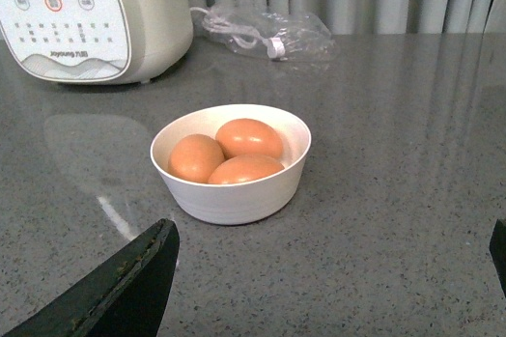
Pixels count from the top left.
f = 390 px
Say how far the tool tip is from the white bowl at (232, 195).
Options: 155 millimeters | 98 millimeters
-> 155 millimeters
